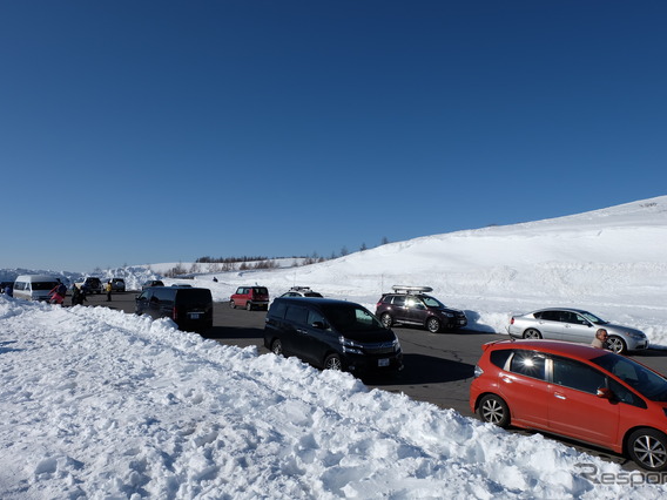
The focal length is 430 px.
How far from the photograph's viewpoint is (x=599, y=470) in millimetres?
4743

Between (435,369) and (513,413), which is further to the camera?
(435,369)

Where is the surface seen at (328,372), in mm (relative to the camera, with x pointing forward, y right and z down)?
(8507, -98, 2447)

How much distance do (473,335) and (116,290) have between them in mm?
38135

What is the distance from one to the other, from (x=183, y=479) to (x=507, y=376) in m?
5.10

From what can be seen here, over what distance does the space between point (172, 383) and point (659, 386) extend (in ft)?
26.5

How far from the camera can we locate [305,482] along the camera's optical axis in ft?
14.4

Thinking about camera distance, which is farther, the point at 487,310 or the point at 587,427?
the point at 487,310

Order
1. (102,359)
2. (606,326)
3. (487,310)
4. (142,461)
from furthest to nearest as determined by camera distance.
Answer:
(487,310), (606,326), (102,359), (142,461)

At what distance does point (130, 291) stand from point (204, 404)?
1931 inches

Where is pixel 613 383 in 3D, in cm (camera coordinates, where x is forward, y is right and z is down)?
(598, 401, 191)

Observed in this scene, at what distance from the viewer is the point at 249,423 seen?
19.3 feet

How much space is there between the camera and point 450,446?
533 cm

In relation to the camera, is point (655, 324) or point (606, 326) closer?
point (606, 326)

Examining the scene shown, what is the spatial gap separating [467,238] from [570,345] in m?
52.5

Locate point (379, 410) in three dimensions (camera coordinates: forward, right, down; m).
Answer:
(6.59, 0.72, 2.49)

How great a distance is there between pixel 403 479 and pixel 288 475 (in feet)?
3.97

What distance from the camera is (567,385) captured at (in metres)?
6.30

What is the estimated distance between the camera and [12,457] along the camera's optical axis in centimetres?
524

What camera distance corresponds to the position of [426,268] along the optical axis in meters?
49.7

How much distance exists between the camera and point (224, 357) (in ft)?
34.2

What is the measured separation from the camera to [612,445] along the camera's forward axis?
5758 mm

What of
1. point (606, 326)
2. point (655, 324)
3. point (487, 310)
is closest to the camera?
point (606, 326)
